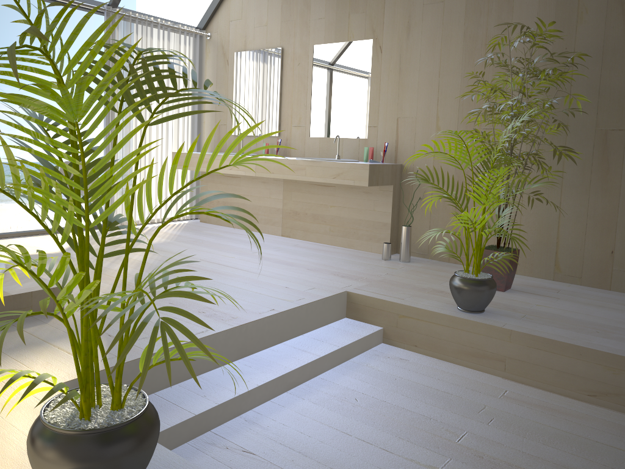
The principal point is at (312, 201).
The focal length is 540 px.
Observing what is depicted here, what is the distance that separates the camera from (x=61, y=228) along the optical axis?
1.38 meters

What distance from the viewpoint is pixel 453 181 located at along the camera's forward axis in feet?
10.1

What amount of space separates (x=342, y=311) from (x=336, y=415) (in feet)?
3.44

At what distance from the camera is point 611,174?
365 cm

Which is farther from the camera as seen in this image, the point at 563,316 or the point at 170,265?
the point at 563,316

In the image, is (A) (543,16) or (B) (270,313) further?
(A) (543,16)

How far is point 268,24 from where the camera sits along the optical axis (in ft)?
17.8

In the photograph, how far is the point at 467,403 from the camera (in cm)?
250

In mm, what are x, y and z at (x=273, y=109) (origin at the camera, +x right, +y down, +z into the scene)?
(-396, -929, 5430)

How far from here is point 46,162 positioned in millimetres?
1273

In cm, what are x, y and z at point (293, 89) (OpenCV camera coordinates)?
(-19, -110, 529)

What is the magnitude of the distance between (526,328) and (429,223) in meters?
1.75

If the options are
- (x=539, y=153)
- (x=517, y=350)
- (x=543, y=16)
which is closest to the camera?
(x=517, y=350)

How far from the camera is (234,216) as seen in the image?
4.13 feet

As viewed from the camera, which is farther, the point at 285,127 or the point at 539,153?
the point at 285,127

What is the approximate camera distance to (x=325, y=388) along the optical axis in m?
2.59

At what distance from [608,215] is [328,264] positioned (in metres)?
1.99

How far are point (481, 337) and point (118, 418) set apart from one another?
2100 millimetres

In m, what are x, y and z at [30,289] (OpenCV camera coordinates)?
(-1.39, 0.43, 2.66)

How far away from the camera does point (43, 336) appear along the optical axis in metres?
2.39

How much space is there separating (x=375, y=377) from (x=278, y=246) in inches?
86.0

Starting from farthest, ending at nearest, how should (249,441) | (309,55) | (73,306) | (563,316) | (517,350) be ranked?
(309,55), (563,316), (517,350), (249,441), (73,306)

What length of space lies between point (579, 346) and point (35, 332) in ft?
8.26
